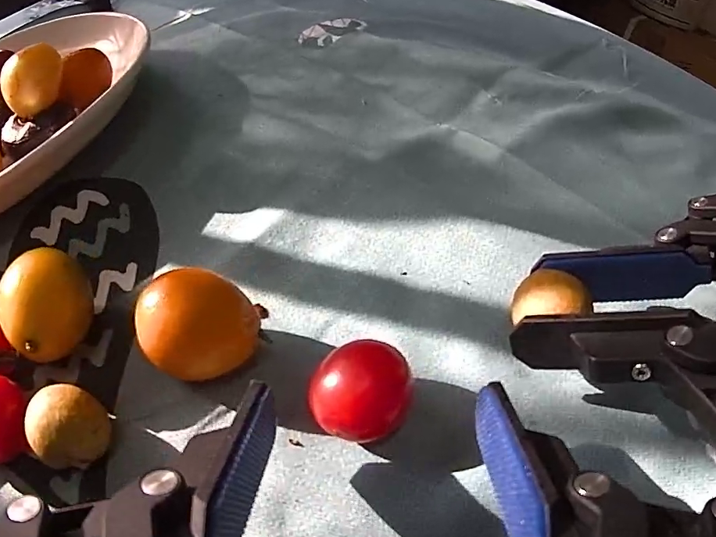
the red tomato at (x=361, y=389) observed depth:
126mm.
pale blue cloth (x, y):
(x=414, y=148)
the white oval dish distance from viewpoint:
277mm.
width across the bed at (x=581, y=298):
No bed in view.
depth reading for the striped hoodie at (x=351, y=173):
No striped hoodie in this image.
